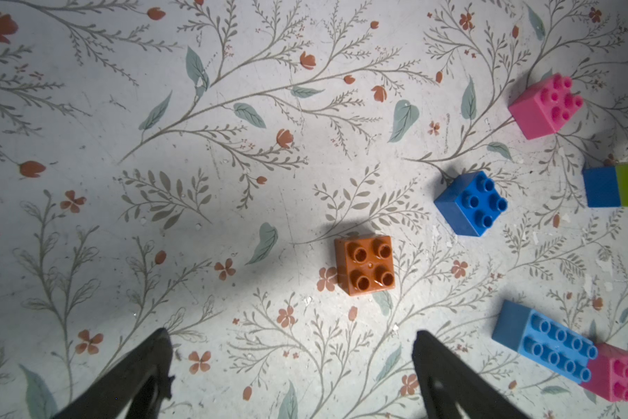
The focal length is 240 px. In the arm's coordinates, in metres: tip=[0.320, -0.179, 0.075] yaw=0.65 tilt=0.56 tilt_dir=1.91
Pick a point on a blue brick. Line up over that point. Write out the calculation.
Blue brick: pixel (525, 330)
Spot straight below the gripper: (282, 297)
Offset right in the picture ≈ 0.174 m
Offset up in the picture ≈ -0.027 m
Picture right, in the arm's axes = (cos(yaw), sin(yaw)) = (cos(0.65), sin(0.65)) = (0.796, 0.605)
Picture up, in the arm's axes = (-sin(yaw), cos(yaw)) = (-0.605, 0.796)
Move = offset right * picture right + offset up * picture up = 0.174 * (0.796, 0.605) + (-0.027) * (-0.605, 0.796) = (0.155, 0.084) m
New position = tip + move = (0.320, -0.179) + (0.155, 0.084) = (0.475, -0.095) m
Distance to move = sqrt(0.155^2 + 0.084^2) = 0.176 m
Already lined up (within 0.02 m)? 0.176 >= 0.02, so no
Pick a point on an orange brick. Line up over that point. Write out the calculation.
Orange brick: pixel (365, 265)
Spot straight below the gripper: (282, 297)
Offset right in the picture ≈ 0.050 m
Offset up in the picture ≈ 0.021 m
Picture right, in the arm's axes = (cos(yaw), sin(yaw)) = (cos(0.65), sin(0.65)) = (0.796, 0.605)
Picture up, in the arm's axes = (-sin(yaw), cos(yaw)) = (-0.605, 0.796)
Move = offset right * picture right + offset up * picture up = 0.050 * (0.796, 0.605) + 0.021 * (-0.605, 0.796) = (0.027, 0.047) m
New position = tip + move = (0.320, -0.179) + (0.027, 0.047) = (0.347, -0.132) m
Distance to move = sqrt(0.027^2 + 0.047^2) = 0.054 m
Already lined up (within 0.02 m)? 0.054 >= 0.02, so no
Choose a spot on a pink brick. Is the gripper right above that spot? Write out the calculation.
Pink brick: pixel (544, 108)
Spot straight below the gripper: (282, 297)
Offset right in the picture ≈ 0.193 m
Offset up in the picture ≈ 0.126 m
Picture right, in the arm's axes = (cos(yaw), sin(yaw)) = (cos(0.65), sin(0.65)) = (0.796, 0.605)
Picture up, in the arm's axes = (-sin(yaw), cos(yaw)) = (-0.605, 0.796)
Move = offset right * picture right + offset up * picture up = 0.193 * (0.796, 0.605) + 0.126 * (-0.605, 0.796) = (0.077, 0.217) m
New position = tip + move = (0.320, -0.179) + (0.077, 0.217) = (0.397, 0.038) m
Distance to move = sqrt(0.077^2 + 0.217^2) = 0.230 m
Lined up (within 0.02 m)? 0.230 >= 0.02, so no
